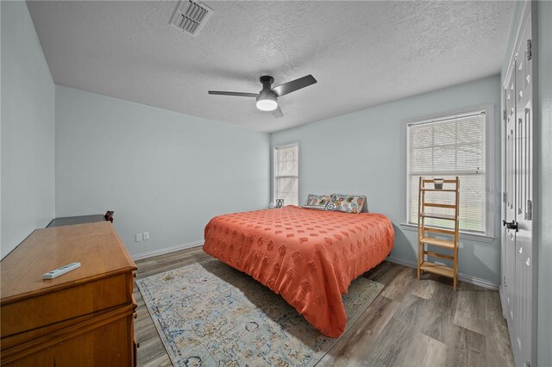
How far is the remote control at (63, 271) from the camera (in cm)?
92.8
